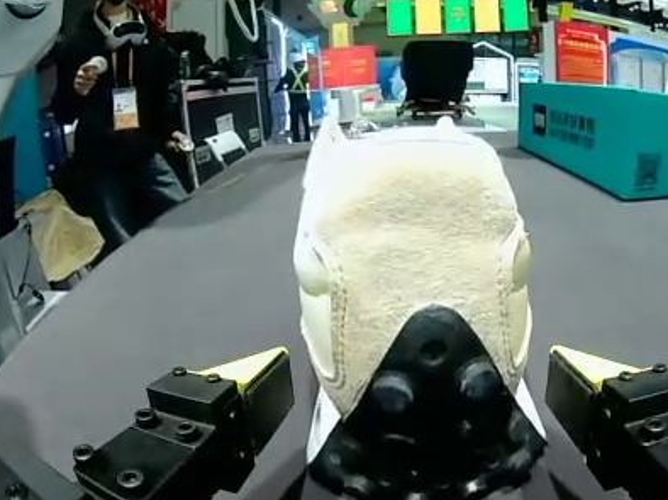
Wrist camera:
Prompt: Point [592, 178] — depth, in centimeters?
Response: 38.6 centimetres.

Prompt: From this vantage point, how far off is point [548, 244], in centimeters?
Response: It's about 26.5 centimetres away.

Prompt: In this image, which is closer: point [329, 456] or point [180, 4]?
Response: Point [329, 456] is closer.

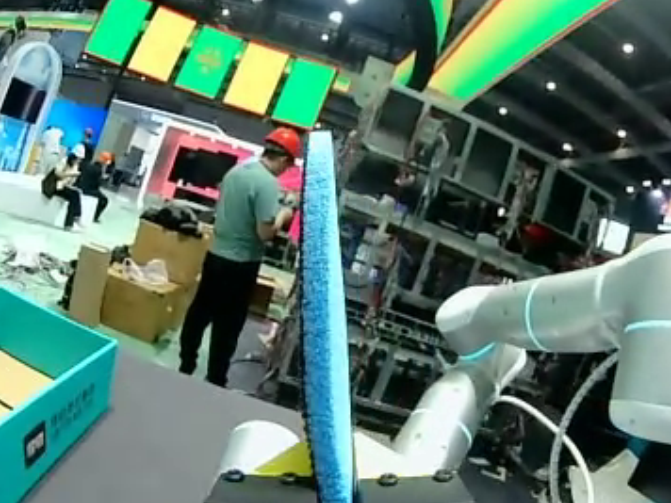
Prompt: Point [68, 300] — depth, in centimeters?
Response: 241.2 centimetres.

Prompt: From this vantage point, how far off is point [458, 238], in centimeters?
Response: It's about 225.3 centimetres away.

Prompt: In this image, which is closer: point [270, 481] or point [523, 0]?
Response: Point [270, 481] is closer.

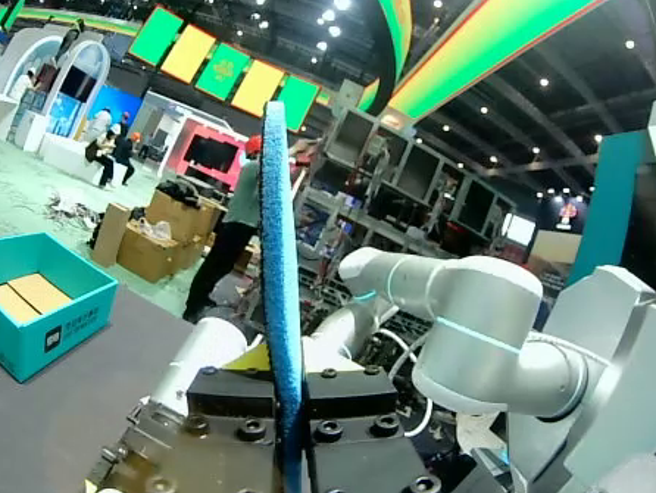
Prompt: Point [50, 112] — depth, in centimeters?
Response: 352.5 centimetres.

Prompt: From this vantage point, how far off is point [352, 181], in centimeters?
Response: It's about 237.9 centimetres away.

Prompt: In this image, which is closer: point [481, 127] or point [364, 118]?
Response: Point [364, 118] is closer.

